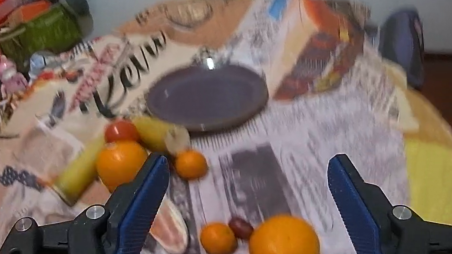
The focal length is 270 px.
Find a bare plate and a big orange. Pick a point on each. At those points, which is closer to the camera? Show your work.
Bare plate: pixel (207, 100), depth ≈ 43.0 cm
Big orange: pixel (284, 247), depth ≈ 19.5 cm
Depths: 19.5 < 43.0
Closer to the camera: big orange
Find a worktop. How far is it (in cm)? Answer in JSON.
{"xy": [298, 143], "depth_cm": 34.5}
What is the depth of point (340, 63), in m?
0.500
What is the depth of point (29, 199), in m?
0.264
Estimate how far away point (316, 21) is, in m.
0.609
